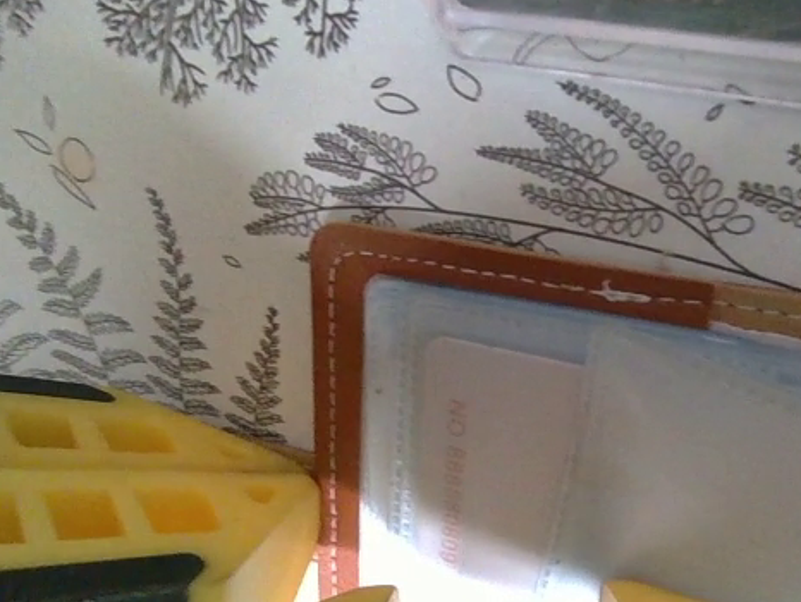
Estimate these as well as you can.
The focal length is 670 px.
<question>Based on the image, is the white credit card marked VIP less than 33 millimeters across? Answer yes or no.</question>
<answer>Yes</answer>
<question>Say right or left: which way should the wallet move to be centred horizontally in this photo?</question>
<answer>left</answer>
